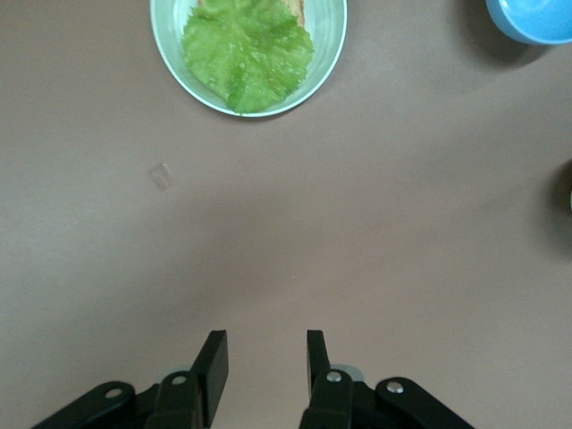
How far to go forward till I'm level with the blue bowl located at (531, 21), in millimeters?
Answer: 227
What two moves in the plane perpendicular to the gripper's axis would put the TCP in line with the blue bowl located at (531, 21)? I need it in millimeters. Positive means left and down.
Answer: -269, -253
